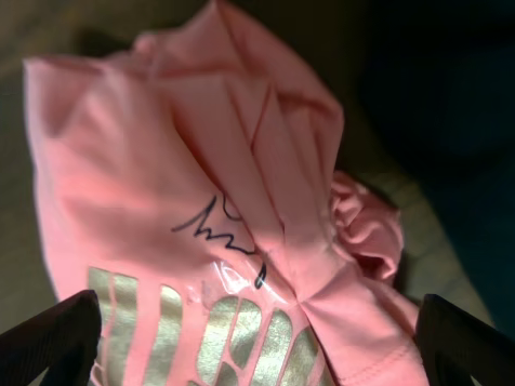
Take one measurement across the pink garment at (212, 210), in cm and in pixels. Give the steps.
Real span ≈ 12.8 cm
Edge pixels: (43, 238), (363, 187)
Apparent span = √((363 - 43)² + (238 - 187)²) = 324 px
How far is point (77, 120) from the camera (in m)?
0.114
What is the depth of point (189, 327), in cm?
12.4
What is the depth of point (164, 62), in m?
0.117
